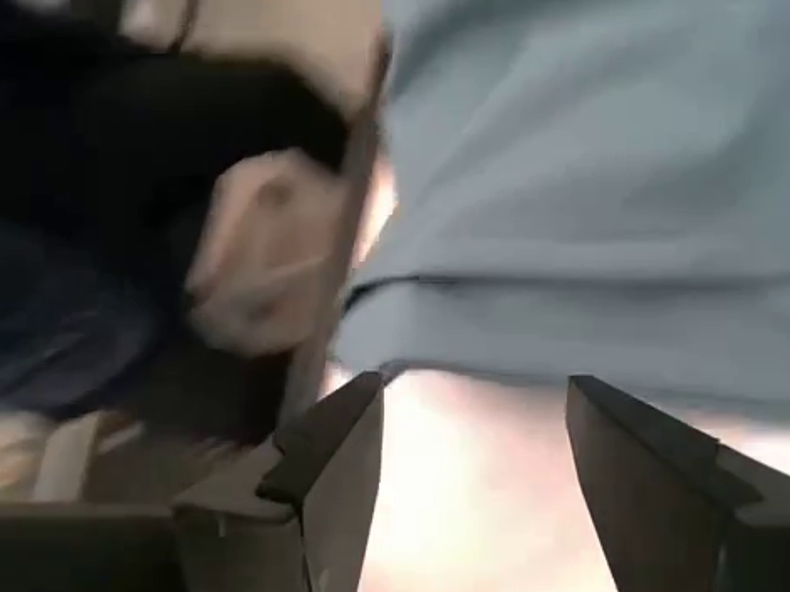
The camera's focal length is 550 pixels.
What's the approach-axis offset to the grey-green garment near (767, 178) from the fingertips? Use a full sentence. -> The forward distance from the fingertips along the gripper's pointing direction to the grey-green garment near (767, 178) is 3.6 inches.
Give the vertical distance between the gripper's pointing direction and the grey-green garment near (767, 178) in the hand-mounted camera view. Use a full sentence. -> Viewed through the wrist-mounted camera, the grey-green garment near (767, 178) is displaced vertically from the gripper's boresight by 1.2 inches up.
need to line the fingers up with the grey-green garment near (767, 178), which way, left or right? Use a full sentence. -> To line up with the grey-green garment near (767, 178), the gripper must shift right.
